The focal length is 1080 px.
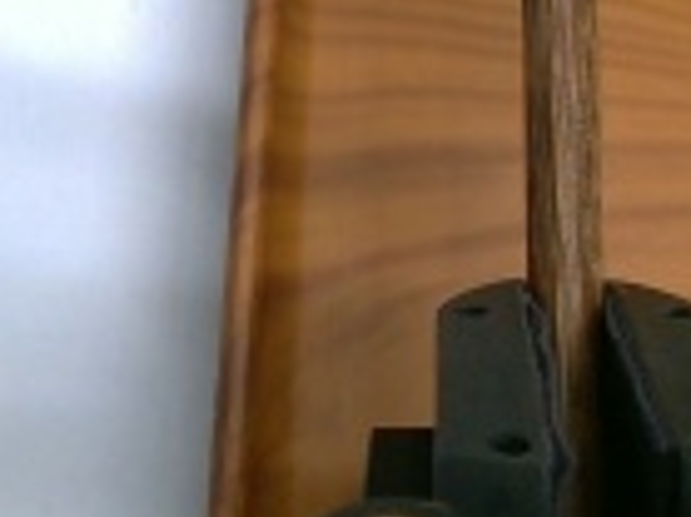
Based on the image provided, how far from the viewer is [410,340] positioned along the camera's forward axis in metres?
0.12

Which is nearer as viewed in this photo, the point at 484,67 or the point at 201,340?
the point at 201,340

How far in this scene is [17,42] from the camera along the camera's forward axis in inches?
5.04

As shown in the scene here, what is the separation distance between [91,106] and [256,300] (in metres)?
0.03

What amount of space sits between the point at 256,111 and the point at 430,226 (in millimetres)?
26

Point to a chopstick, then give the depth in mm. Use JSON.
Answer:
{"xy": [564, 131], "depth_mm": 105}

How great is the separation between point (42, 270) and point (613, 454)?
6.4 centimetres

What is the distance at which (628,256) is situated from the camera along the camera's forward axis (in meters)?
0.14

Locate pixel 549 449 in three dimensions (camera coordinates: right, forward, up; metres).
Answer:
(0.016, 0.080, -0.015)

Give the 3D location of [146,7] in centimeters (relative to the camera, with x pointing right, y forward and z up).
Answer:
(-2.3, 13.6, 2.9)

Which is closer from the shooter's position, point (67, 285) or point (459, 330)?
point (459, 330)

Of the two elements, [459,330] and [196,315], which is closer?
[459,330]

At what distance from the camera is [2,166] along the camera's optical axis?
122 mm

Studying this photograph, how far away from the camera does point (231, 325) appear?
0.357ft

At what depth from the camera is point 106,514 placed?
0.11 metres

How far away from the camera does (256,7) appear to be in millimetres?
124

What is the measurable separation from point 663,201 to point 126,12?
7.1cm

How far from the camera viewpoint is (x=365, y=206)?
13.0cm
